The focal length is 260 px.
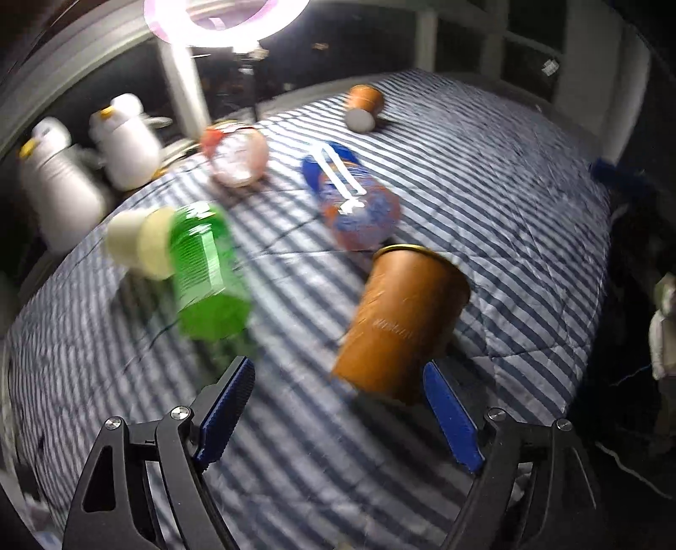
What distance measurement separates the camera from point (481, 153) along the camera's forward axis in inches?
14.16

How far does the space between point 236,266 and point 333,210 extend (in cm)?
9.3

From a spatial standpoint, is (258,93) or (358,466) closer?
(358,466)

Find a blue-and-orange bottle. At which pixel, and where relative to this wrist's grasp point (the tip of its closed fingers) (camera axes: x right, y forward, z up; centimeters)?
(350, 198), offset (0.9, 7.5, 10.8)

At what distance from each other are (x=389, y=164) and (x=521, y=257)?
0.702 ft

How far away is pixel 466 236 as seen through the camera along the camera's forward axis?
0.828ft

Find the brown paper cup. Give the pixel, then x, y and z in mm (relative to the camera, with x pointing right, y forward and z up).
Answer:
[402, 325], at (34, 137, -20)

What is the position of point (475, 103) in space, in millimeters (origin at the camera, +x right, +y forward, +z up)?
(348, 475, 474)

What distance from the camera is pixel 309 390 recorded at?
177 mm

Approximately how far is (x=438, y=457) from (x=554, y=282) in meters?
0.223

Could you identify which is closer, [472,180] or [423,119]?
[472,180]

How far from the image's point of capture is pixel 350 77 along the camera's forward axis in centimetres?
65.5

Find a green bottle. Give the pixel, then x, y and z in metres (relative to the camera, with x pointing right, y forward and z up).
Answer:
[203,270], at (-0.099, 0.171, 0.013)

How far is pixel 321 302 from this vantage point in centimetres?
21.8

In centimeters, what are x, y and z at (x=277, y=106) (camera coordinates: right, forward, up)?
(-16.0, 54.1, 47.0)

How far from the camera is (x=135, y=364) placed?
18.8cm

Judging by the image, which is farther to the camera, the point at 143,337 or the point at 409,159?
the point at 409,159

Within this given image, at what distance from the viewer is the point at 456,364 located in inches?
7.10

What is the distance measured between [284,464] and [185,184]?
413mm

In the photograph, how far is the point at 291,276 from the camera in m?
0.235

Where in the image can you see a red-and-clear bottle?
(235, 154)
